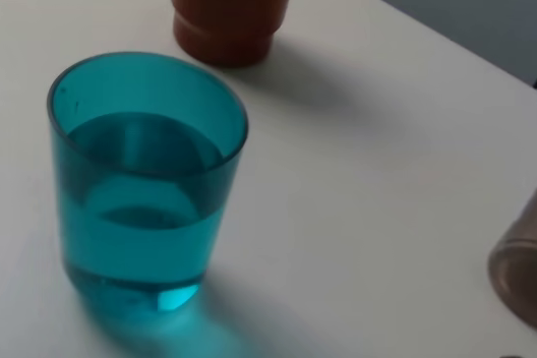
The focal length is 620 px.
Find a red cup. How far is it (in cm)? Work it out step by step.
Position in the image: (228, 15)
Opposite edges: (174, 21), (282, 21)
Apparent size = 282 - 174 = 108 px
Physical size ≈ 7.0 cm
Depth = focal length × physical size / apparent size = 620 × 7.0 / 108 = 40.2 cm
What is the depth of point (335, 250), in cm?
32.1
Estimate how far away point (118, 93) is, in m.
0.25
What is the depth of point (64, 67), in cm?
38.1
